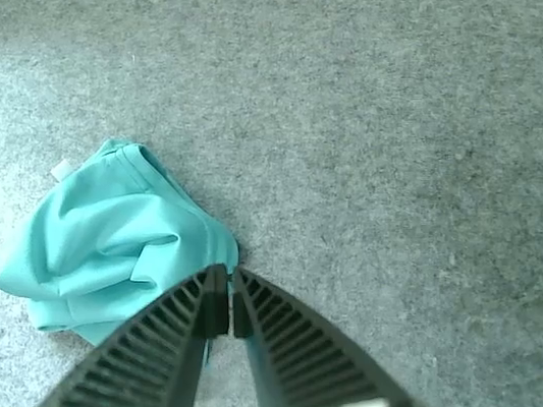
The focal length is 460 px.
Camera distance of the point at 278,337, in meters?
0.103 m
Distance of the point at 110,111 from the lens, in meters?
0.410 m
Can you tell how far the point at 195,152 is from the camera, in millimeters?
383 mm
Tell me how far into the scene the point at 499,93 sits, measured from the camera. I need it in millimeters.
350 mm
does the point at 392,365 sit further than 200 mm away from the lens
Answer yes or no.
yes
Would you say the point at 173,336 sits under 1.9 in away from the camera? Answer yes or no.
no
